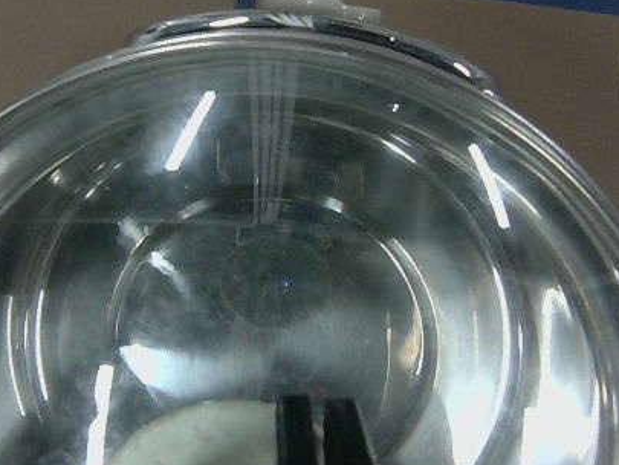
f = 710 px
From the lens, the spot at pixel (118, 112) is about 0.195 m away.
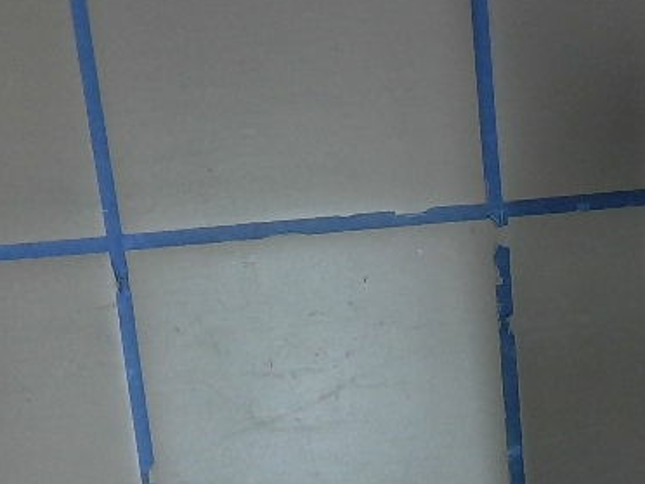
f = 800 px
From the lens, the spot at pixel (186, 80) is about 0.505 m away.
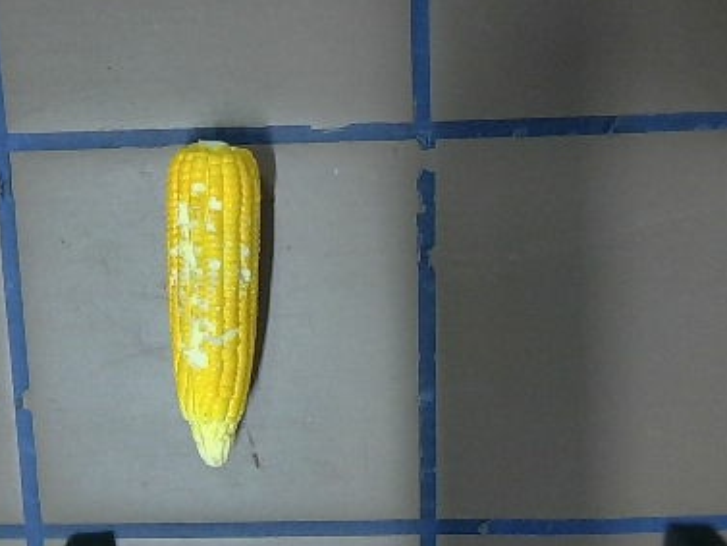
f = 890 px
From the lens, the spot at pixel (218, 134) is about 0.491 m away.
